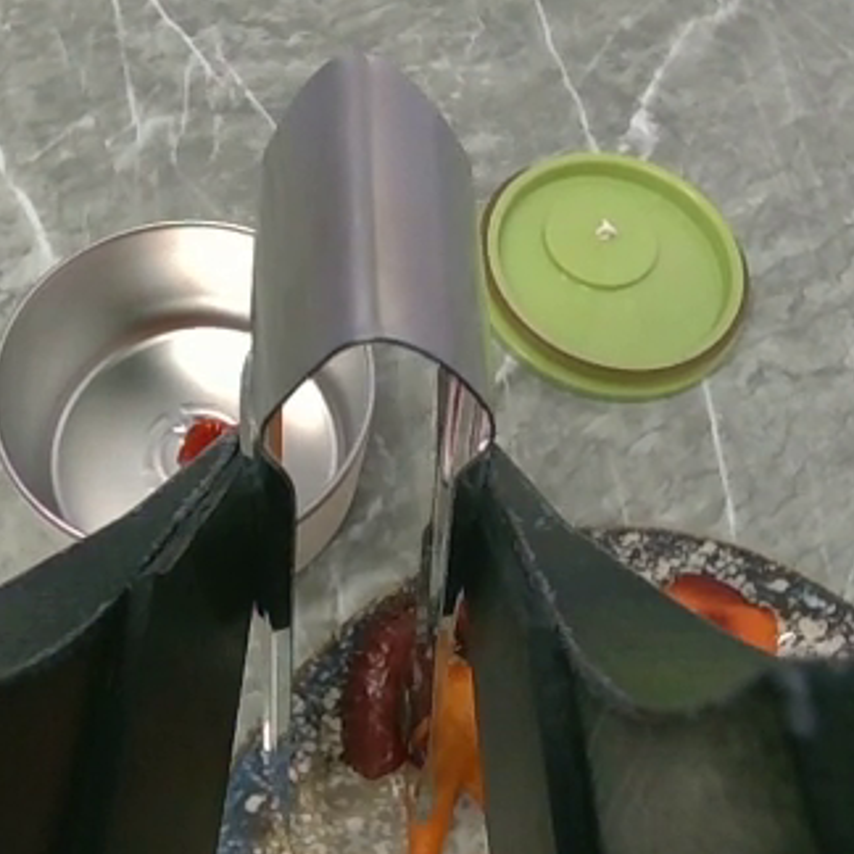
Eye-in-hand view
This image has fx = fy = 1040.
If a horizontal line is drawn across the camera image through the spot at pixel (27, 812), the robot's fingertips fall above it.
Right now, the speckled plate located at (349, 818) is 199 millimeters from the gripper tips.
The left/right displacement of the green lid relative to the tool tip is 88 millimeters to the right.
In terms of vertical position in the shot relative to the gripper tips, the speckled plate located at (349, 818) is further down.
